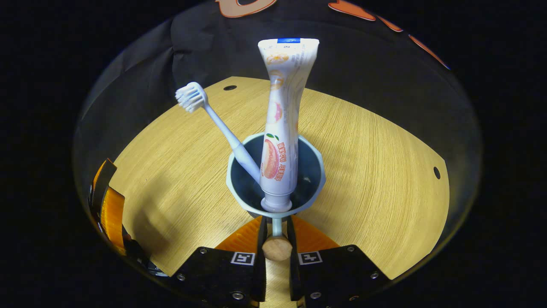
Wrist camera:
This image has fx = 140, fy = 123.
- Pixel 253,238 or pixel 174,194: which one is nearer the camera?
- Pixel 253,238, by the look of it.
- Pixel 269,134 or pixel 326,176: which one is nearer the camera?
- Pixel 269,134, by the look of it.
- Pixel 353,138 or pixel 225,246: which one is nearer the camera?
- Pixel 225,246, by the look of it.
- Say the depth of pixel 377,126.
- The camera is 30.4 centimetres from pixel 377,126.
